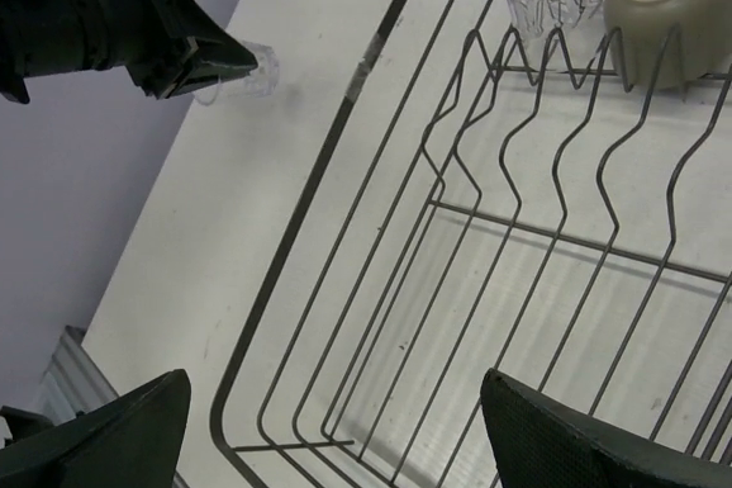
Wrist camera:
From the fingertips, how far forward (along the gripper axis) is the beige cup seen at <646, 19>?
Around 19.6 centimetres.
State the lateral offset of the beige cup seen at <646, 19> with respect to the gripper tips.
Right 16.1 centimetres.
